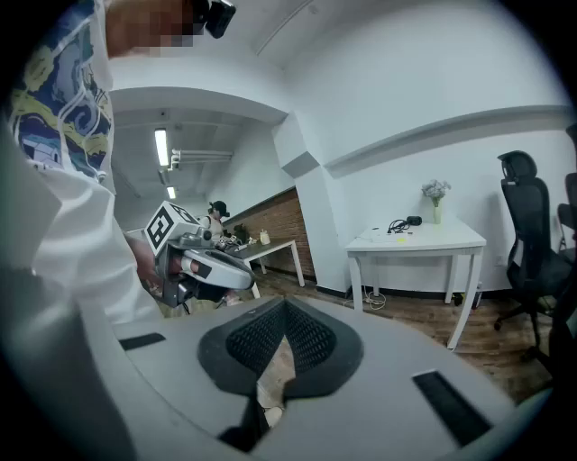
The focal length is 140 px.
How much is the distance from pixel 398,319 to pixel 281,235?
a) 2.02 m
b) 4.41 m
Answer:
a
How much is the distance from pixel 352,266 to pixel 308,104?
a) 0.17 m
b) 0.37 m
c) 0.80 m
d) 1.73 m
Answer:
d
How much is the distance from pixel 266,156 to pixel 306,148?
a) 0.12 m
b) 0.25 m
c) 1.05 m
d) 0.51 m
Answer:
c
Work out how far pixel 308,104 is from the camera's viewpoint.
a) 1.23 m
b) 0.62 m
Answer:
a
How far from the camera would you say pixel 276,104 is?
a) 0.77 m
b) 1.14 m
Answer:
b
How much greater is the camera distance to pixel 281,235 than to pixel 306,148?
a) 1.21 m
b) 1.96 m
Answer:
a
